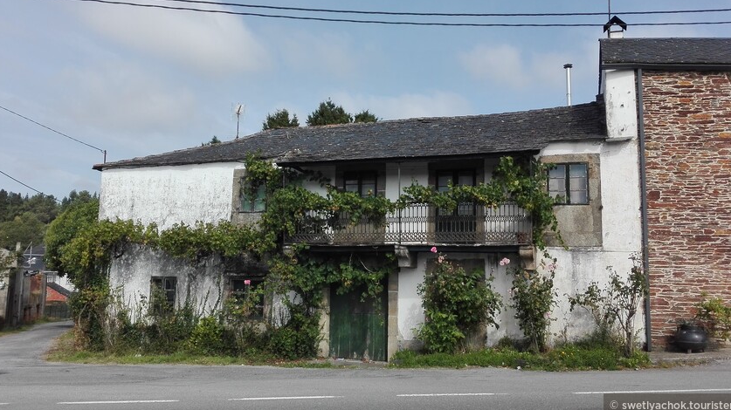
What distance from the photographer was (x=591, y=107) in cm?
1744

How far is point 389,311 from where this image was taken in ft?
51.8

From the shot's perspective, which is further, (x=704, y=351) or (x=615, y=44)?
(x=615, y=44)

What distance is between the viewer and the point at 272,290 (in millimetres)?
15722

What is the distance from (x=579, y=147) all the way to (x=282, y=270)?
318 inches

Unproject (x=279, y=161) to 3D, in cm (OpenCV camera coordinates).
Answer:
(-227, -114, 1614)

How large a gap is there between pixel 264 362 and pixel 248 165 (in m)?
5.29

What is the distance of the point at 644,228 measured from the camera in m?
14.5

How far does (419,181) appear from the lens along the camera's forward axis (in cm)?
1627

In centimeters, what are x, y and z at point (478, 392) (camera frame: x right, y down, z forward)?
(172, 287, 935)

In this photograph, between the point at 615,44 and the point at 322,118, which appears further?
the point at 322,118

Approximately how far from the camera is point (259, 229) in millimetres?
16609

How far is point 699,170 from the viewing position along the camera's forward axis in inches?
570

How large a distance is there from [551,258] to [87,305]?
12.5m

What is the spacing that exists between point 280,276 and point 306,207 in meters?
1.90

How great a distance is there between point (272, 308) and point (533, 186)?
7.41 metres

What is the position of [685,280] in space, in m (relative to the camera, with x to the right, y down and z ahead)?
(7.45, 1.76, 14.22)

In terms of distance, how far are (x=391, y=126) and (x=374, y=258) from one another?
522 cm

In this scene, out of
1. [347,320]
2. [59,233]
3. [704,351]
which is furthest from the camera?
[59,233]

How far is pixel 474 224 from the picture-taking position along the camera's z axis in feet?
50.0

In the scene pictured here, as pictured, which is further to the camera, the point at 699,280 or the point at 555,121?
the point at 555,121

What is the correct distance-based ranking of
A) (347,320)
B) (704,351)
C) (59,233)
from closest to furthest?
(704,351) < (347,320) < (59,233)

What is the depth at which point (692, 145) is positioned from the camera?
14585 millimetres
